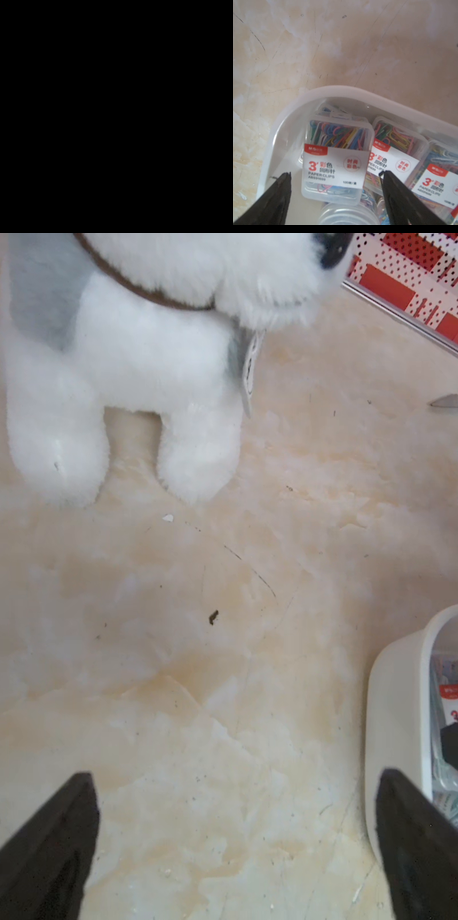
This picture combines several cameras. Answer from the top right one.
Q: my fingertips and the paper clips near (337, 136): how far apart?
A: Distance from the claw tips to the paper clips near (337, 136) is estimated at 3.3 cm.
